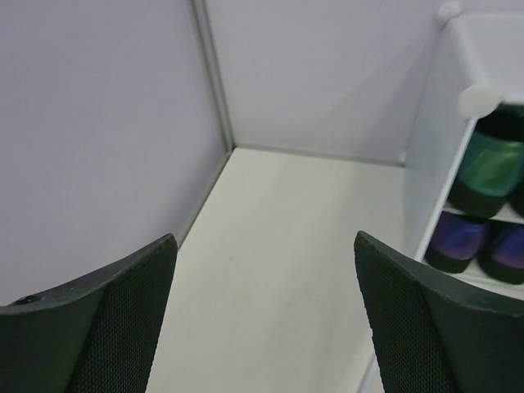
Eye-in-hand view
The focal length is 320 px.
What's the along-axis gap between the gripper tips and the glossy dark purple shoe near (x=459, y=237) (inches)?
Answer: Roughly 7.0 in
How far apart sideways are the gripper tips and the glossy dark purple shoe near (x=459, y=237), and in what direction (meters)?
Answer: Right: 0.290 m
